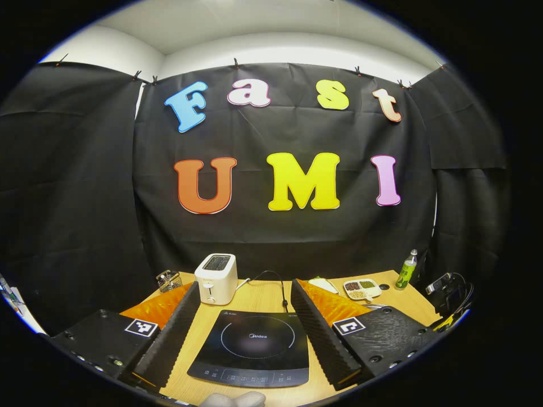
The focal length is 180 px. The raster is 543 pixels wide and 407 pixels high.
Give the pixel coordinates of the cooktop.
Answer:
[255, 344]

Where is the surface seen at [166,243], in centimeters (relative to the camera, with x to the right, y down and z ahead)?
(-54.5, 24.3, 80.5)

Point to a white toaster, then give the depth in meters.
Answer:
[215,278], 0.511 meters

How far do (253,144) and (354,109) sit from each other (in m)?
0.639

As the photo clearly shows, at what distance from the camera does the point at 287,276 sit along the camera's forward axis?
824 millimetres

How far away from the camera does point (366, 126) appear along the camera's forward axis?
2.640 ft

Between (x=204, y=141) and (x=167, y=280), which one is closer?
(x=167, y=280)

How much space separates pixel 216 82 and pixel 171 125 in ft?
1.299

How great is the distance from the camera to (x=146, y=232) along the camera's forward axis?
0.784m

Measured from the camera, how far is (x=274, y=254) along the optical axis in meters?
0.819

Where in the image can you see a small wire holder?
(168, 280)

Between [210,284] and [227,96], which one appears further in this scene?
[227,96]

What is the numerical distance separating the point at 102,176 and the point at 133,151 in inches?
11.41

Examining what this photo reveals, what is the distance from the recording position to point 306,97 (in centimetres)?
81.5

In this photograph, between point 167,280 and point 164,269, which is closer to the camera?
point 167,280

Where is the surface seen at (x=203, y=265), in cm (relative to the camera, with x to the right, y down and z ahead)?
(-23.9, 25.6, 58.5)

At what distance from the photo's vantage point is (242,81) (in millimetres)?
800

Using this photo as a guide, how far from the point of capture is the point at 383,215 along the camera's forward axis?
31.99 inches

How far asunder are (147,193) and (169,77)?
35.63 inches

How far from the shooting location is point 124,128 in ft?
2.106
